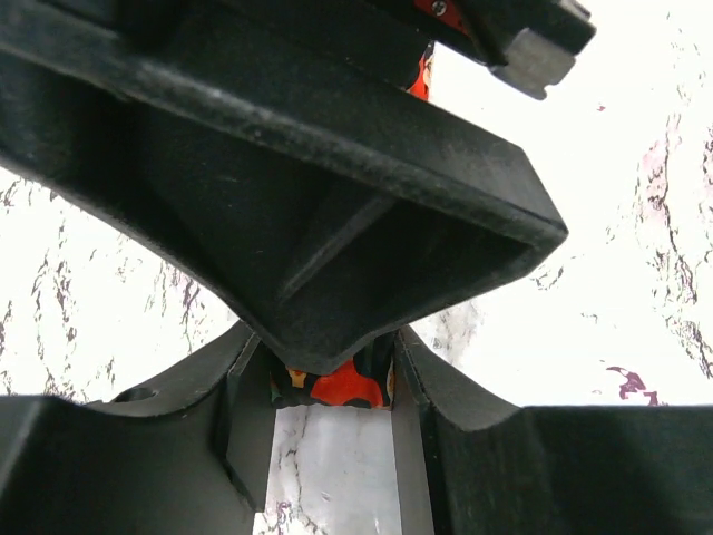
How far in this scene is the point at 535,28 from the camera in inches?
2.02

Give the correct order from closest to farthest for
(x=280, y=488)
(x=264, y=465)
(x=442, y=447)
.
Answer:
(x=442, y=447)
(x=264, y=465)
(x=280, y=488)

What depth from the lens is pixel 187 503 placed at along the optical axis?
0.065m

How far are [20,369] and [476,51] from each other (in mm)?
181

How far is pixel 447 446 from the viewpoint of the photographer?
0.060m

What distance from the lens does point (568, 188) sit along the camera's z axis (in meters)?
0.159

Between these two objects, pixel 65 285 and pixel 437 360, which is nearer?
pixel 437 360

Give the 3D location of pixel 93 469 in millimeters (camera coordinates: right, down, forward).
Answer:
(-25, 18, 40)

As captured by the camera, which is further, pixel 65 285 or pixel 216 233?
pixel 65 285

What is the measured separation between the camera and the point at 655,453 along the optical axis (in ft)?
0.104

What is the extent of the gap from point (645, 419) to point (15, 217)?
0.674ft

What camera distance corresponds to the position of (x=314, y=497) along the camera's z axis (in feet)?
0.482

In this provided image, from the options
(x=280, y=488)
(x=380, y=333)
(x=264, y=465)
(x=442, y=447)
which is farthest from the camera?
(x=280, y=488)

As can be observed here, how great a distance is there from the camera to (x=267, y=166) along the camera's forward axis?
2.45 inches

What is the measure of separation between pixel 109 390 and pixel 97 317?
2.7cm

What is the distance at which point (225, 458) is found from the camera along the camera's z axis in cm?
7.6

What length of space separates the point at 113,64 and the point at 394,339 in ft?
0.315

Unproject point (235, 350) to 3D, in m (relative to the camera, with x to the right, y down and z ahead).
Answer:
(-0.027, 0.017, 0.095)

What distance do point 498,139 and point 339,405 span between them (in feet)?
0.263

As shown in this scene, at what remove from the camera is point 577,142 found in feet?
0.531

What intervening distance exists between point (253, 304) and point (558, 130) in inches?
5.38

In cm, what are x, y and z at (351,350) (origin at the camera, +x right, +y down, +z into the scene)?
(-0.2, 1.8, 9.9)
